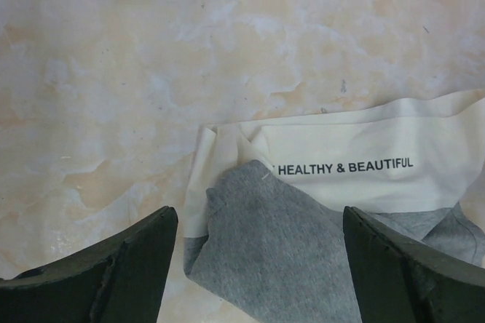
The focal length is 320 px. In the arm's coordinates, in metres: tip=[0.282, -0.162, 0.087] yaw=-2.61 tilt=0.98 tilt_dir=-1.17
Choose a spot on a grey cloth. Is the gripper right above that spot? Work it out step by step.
Grey cloth: at (267, 261)
Spot straight below the gripper: (242, 212)
Error right in the picture: about 0.016 m
Error up in the picture: about -0.032 m
Picture right, in the arm's axes = (cos(yaw), sin(yaw)) = (cos(-2.61), sin(-2.61)) = (-0.862, -0.507)
Picture up, in the arm's axes = (-sin(yaw), cos(yaw)) = (0.507, -0.862)
Move = error right * picture right + error up * picture up = 0.016 * (-0.862, -0.507) + (-0.032) * (0.507, -0.862) = (-0.030, 0.019) m
Goal = tip + move = (0.282, -0.162) + (-0.030, 0.019) = (0.252, -0.143) m
Length of the move = sqrt((-0.030)^2 + 0.019^2) = 0.036 m
Lined up (within 0.02 m)? 0.036 >= 0.02, so no
